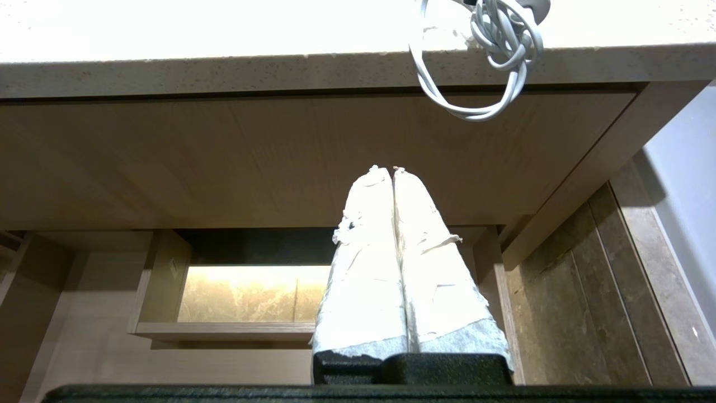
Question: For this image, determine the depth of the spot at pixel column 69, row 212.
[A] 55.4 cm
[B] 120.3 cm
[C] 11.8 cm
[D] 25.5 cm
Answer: A

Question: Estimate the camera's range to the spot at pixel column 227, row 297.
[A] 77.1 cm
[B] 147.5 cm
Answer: A

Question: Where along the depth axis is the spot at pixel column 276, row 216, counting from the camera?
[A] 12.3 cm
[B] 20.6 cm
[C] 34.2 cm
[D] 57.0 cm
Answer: D

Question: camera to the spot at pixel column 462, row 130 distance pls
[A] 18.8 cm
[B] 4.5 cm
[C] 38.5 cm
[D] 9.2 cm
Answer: C

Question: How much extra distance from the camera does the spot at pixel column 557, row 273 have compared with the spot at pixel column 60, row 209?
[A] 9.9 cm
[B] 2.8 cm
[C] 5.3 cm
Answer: A

